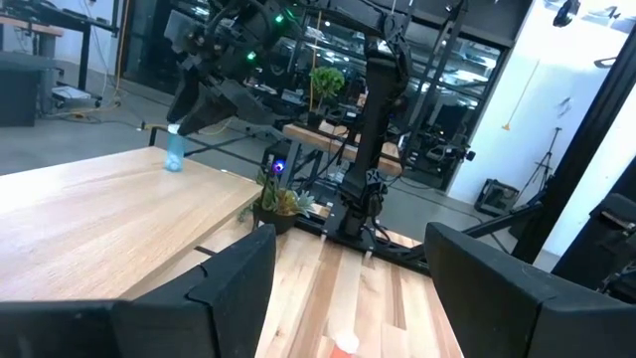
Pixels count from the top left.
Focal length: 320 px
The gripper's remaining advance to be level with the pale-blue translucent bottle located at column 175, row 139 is 342 mm.
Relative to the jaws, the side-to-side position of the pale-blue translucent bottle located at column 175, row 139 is 214 mm left.
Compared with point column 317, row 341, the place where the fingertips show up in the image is higher.
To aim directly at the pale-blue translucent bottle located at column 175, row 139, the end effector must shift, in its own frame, down.
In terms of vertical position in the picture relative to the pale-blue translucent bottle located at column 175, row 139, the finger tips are further down.
